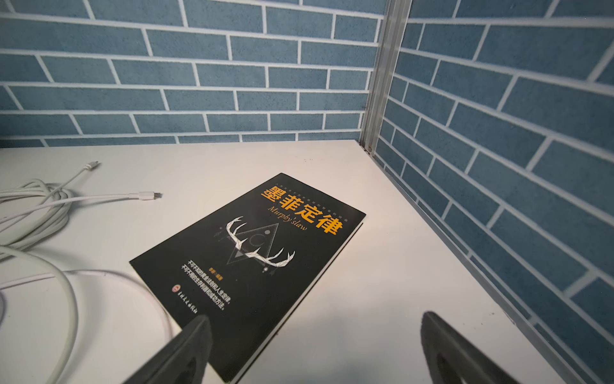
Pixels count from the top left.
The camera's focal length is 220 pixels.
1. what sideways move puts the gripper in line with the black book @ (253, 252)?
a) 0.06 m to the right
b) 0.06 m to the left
b
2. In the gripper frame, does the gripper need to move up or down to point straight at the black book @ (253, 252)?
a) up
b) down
b
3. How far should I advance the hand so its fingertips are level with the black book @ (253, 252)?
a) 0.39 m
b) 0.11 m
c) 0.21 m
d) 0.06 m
b
